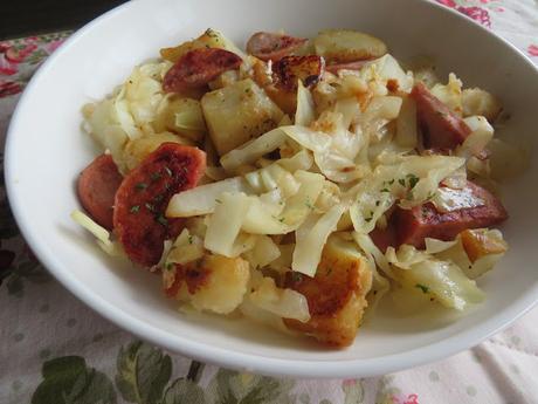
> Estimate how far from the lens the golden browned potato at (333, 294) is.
Roughly 29.2 cm
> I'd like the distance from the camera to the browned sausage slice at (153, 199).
Roughly 31.7 cm
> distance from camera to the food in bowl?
Roughly 31.9 cm
